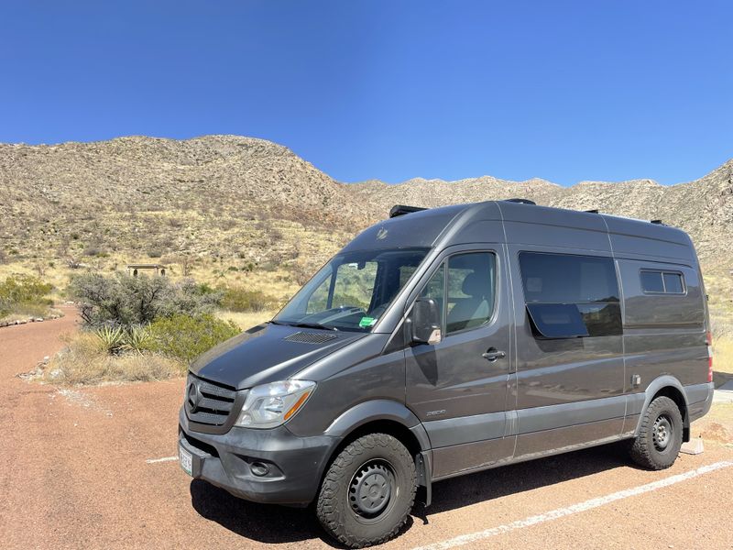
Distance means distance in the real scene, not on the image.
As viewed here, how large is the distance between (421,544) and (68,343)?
10.7 meters

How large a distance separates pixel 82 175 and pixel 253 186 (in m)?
17.7

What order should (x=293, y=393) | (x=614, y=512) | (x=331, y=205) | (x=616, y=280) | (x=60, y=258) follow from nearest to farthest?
(x=293, y=393) → (x=614, y=512) → (x=616, y=280) → (x=60, y=258) → (x=331, y=205)

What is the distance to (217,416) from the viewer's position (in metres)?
4.14

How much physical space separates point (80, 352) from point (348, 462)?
29.2 ft

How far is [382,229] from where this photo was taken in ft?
18.3

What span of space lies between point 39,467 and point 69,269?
34.5m

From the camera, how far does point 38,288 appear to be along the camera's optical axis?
83.5ft

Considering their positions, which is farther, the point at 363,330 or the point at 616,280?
the point at 616,280

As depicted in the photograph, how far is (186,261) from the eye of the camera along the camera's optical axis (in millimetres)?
38969

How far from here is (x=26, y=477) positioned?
5.38 meters

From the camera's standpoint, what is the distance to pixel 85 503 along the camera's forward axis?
480 cm

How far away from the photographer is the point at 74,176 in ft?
181

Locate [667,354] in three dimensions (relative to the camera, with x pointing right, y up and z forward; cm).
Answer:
(339, -89, 627)

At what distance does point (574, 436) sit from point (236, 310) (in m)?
18.6

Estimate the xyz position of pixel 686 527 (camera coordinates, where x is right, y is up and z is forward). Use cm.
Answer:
(265, -209, 461)

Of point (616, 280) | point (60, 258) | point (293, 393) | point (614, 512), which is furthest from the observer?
point (60, 258)

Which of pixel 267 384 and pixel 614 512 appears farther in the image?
pixel 614 512

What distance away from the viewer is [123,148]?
210ft

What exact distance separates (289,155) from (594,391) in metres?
73.4

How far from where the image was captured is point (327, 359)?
4.01 metres

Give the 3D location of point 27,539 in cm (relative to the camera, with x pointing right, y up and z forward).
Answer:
(-252, -197, 414)
